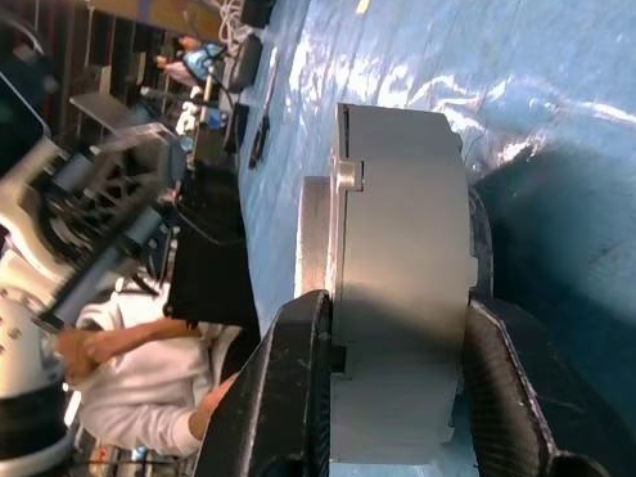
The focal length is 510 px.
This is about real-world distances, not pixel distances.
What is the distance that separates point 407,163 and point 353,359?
0.038 meters

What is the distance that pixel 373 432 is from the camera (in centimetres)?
9.9

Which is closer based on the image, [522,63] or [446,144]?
[446,144]

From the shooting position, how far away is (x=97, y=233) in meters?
0.228

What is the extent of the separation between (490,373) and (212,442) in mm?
41

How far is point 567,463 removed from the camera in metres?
0.056

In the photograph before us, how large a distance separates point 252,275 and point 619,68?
1.476 ft

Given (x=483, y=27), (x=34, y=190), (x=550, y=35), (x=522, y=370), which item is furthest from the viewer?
(x=34, y=190)

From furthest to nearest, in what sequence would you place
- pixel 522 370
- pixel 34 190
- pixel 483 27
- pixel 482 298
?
1. pixel 34 190
2. pixel 483 27
3. pixel 482 298
4. pixel 522 370

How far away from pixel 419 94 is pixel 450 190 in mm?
116

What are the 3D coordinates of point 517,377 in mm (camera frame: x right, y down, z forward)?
(26, 19, 66)

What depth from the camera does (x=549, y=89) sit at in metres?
0.123

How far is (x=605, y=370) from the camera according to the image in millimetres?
91

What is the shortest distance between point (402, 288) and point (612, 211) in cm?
4.7

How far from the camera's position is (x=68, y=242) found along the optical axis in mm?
233

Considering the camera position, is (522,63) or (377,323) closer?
(377,323)

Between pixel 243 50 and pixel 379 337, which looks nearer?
pixel 379 337

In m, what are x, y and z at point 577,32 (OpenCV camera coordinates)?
(0.060, -0.047, 0.117)

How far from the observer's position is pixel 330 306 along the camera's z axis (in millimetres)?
91

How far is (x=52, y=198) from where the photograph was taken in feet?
0.736

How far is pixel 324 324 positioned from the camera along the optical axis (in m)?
0.084

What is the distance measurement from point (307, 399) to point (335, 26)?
34.2cm

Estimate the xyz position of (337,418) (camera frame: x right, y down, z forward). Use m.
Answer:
(0.004, 0.035, 0.097)
